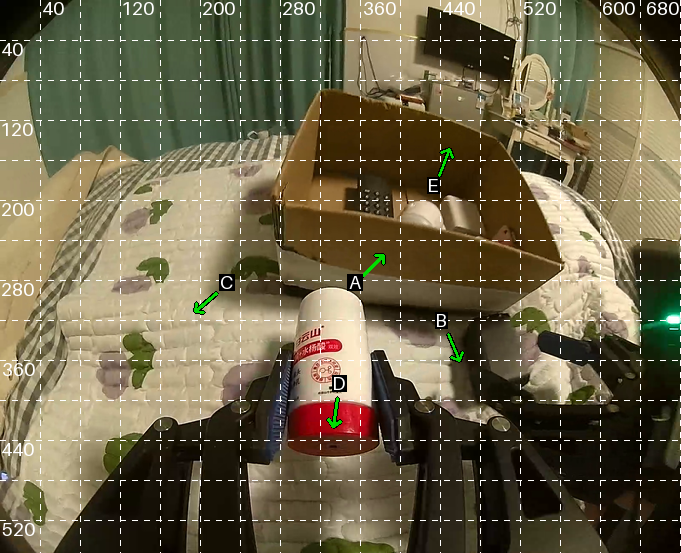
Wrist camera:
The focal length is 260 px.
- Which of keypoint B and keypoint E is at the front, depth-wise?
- Closer: keypoint B
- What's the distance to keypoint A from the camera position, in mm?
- About 148 mm from the camera.
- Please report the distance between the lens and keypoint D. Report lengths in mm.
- It's 74 mm away.
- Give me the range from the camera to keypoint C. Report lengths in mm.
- It's roughly 164 mm from the lens.
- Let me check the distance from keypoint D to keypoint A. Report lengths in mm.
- I get 101 mm.
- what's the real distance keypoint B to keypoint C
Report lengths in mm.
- 201 mm
